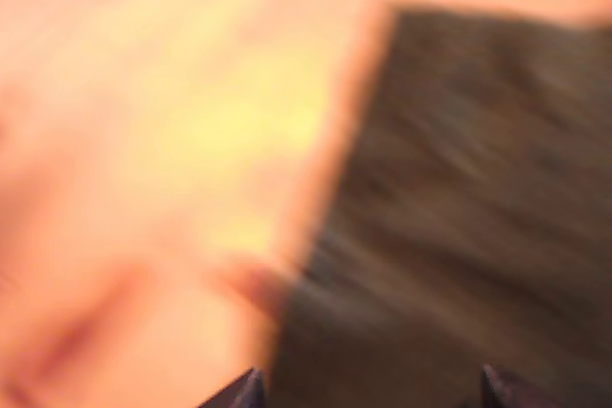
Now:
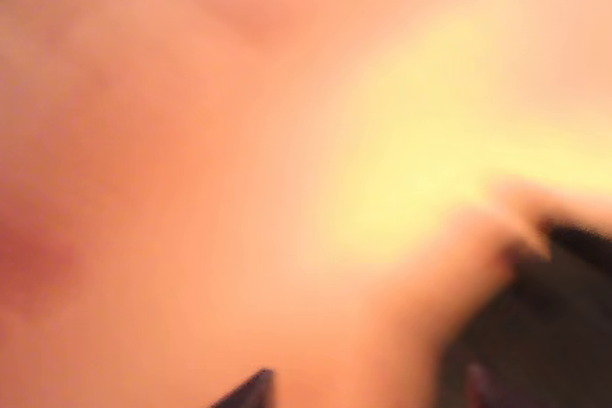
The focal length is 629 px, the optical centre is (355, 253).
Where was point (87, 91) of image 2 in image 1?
out of view
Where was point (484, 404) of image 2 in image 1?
on the gripper
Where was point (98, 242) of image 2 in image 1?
out of view
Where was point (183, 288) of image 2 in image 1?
out of view
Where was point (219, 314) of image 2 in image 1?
out of view
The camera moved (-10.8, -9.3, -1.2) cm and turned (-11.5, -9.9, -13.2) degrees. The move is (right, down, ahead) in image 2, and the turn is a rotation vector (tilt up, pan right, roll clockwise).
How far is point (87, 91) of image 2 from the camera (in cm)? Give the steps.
In image 1: out of view, so can't triangulate
Depth ≈ 28.7 cm
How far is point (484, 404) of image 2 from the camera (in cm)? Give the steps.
In image 1: it moves with the camera, so can't triangulate
Depth ≈ 11.5 cm
